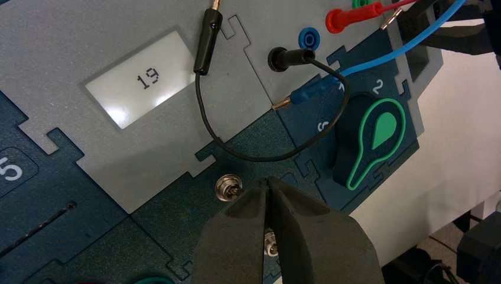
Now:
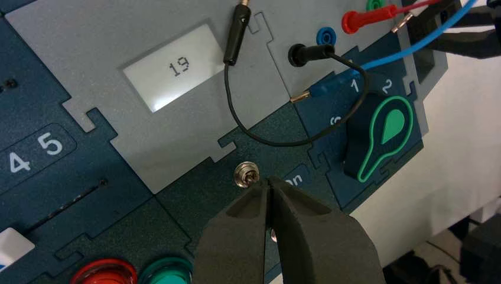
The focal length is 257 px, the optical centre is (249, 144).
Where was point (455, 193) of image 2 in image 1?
[453, 189]
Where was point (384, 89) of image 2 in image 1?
[375, 89]
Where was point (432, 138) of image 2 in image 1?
[428, 136]
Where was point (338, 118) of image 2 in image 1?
[326, 123]
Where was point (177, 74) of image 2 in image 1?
[146, 86]
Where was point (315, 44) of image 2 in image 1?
[297, 46]
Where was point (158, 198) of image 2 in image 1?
[134, 218]
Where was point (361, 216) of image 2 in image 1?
[359, 217]
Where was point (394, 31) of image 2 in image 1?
[384, 27]
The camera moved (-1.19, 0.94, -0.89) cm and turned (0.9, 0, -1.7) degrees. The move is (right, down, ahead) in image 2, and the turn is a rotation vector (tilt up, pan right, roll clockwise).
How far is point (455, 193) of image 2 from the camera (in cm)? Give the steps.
Same point in image 1: (453, 189)
Lens distortion: small
Without the rotation = (453, 189) rotated by (-0.9, 0, 1.7) degrees = (452, 199)
Shift in y = 199 - 193 = 6 px, too small to triangulate
Estimated depth ~ 43.7 cm
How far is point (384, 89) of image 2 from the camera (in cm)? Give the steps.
Same point in image 1: (375, 89)
Lens distortion: small
Without the rotation = (375, 89) rotated by (-0.9, 0, 1.7) degrees = (376, 97)
Shift in x = 376 - 384 = -8 px, too small to triangulate
Estimated depth ~ 20.0 cm
